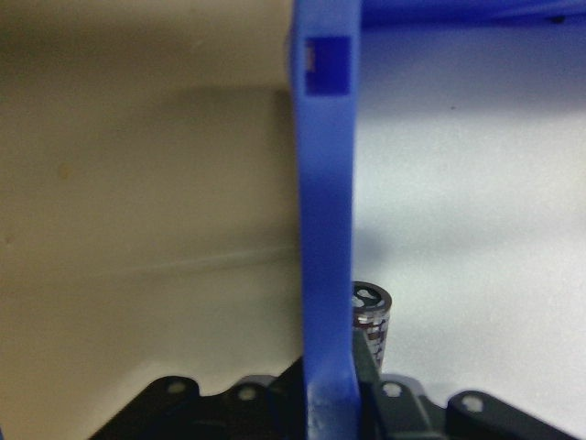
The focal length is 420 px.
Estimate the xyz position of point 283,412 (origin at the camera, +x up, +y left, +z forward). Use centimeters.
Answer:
(-5.0, 0.4, 11.0)

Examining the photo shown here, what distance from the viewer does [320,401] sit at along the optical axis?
0.110 meters

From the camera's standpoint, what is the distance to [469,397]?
0.353 feet

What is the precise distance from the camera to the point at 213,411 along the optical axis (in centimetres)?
10.5

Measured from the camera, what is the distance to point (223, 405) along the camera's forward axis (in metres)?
0.106

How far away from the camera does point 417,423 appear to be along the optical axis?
9.8 centimetres

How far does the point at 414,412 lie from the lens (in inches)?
4.04

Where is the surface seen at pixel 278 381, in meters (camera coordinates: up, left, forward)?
(-0.046, 0.005, 0.120)

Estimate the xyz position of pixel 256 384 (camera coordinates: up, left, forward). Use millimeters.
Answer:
(-45, 11, 115)

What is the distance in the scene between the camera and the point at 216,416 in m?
0.103

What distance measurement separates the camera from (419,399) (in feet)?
0.362

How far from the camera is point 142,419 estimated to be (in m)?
0.100
